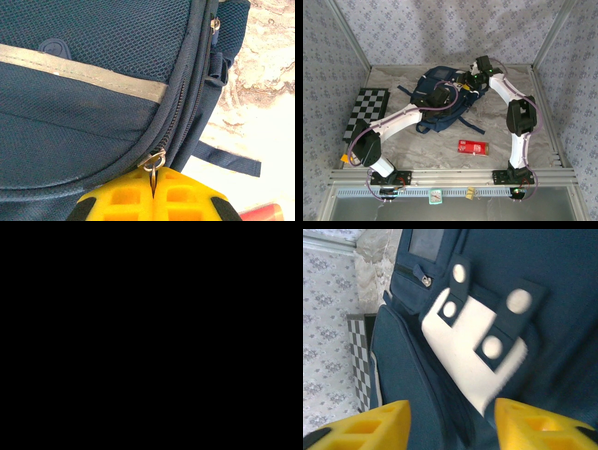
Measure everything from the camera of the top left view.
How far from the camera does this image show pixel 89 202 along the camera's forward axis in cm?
6.1

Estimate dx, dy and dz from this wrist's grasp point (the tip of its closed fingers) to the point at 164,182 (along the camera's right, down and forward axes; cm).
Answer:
(0.5, -0.5, -1.9)

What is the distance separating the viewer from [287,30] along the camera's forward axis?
34.5 centimetres

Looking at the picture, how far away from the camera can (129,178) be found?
0.078m

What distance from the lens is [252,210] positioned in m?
0.267

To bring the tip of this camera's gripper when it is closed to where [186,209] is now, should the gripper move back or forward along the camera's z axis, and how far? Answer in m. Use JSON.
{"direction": "back", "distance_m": 0.035}

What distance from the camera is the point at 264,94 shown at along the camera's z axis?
30.7 centimetres

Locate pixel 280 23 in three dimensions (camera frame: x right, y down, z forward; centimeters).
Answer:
(25.7, -16.7, 34.3)

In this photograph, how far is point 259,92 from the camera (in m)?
0.305

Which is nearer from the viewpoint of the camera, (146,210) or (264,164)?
(146,210)

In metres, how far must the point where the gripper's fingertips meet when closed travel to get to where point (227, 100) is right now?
0.235

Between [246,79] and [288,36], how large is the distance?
0.142 meters

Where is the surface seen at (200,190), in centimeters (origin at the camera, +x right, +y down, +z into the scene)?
(2.0, 3.0, 6.7)

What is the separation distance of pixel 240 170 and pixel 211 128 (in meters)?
0.080

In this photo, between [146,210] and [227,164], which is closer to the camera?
[146,210]

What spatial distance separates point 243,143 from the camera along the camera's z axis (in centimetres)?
28.2

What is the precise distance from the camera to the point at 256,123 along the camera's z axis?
0.962 ft

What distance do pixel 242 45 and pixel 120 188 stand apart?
330 mm

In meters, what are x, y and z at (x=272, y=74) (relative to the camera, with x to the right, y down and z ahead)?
(0.225, -0.064, 0.318)

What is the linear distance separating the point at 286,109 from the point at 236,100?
107mm

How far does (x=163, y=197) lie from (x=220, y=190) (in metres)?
0.237

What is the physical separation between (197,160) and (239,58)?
0.611 feet

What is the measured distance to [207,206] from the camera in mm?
57

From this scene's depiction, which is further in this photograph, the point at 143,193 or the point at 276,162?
the point at 276,162

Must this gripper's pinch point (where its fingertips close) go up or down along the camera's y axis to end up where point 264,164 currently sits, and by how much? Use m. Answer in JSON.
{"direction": "down", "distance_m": 0.051}
